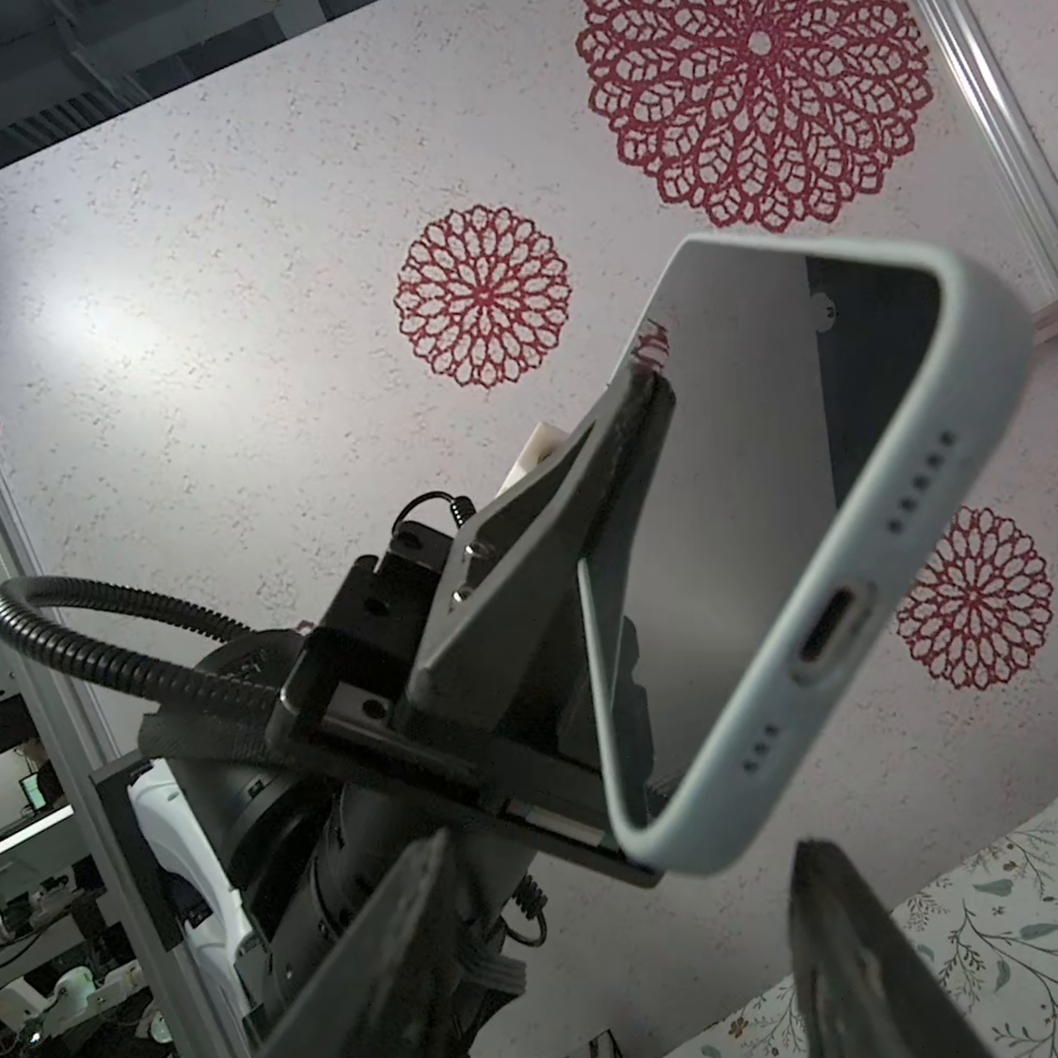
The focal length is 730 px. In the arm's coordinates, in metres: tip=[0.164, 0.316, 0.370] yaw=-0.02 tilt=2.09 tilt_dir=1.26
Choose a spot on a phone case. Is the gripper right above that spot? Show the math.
Phone case: pixel (889, 559)
Spot straight below the gripper: (619, 882)
Offset right in the picture ≈ 0.042 m
Offset up in the picture ≈ -0.028 m (as if seen from straight overhead; perspective puts the point's pixel above the landing spot)
Picture right, in the arm's axes = (cos(yaw), sin(yaw)) = (cos(-0.02), sin(-0.02)) = (1.000, -0.020)
Picture up, in the arm's axes = (-sin(yaw), cos(yaw)) = (0.020, 1.000)
Move = offset right × picture right + offset up × picture up = 0.042 × (1.000, -0.020) + (-0.028) × (0.020, 1.000) = (0.041, -0.029) m
Goal = tip + move = (0.164, 0.316) + (0.041, -0.029) = (0.205, 0.287) m
Distance to move = √(0.041² + (-0.029)²) = 0.050 m
Lined up (within 0.02 m)? 0.050 ≥ 0.02, so no
